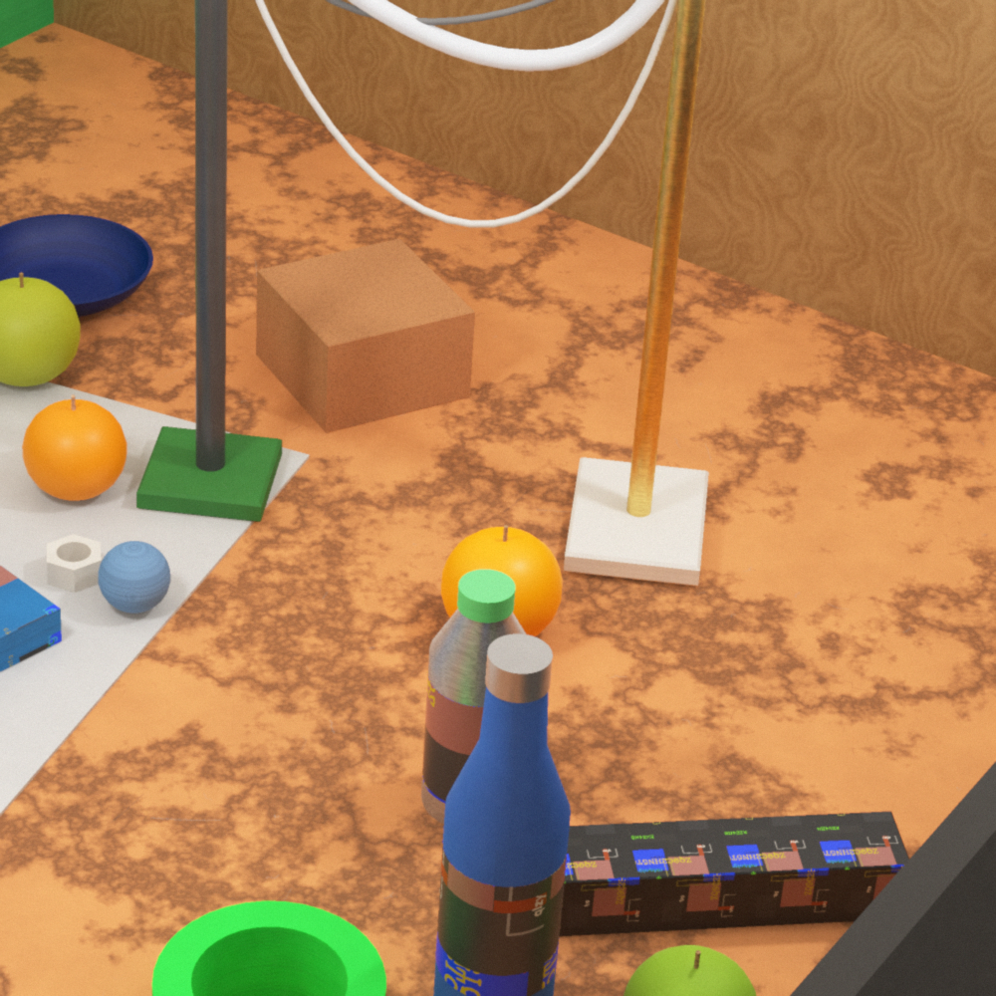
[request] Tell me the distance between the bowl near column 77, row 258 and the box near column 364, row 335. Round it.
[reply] Approx. 29 cm.
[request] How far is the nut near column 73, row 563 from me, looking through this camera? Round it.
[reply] Approx. 172 cm.
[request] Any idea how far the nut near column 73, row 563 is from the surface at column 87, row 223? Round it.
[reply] Approx. 40 cm.
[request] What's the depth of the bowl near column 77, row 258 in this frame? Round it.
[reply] Approx. 204 cm.
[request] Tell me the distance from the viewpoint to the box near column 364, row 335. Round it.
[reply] Approx. 186 cm.
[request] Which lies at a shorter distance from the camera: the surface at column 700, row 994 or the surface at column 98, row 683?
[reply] The surface at column 700, row 994.
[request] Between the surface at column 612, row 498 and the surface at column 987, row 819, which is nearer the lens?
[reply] The surface at column 987, row 819.
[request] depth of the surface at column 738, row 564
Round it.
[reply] Approx. 179 cm.
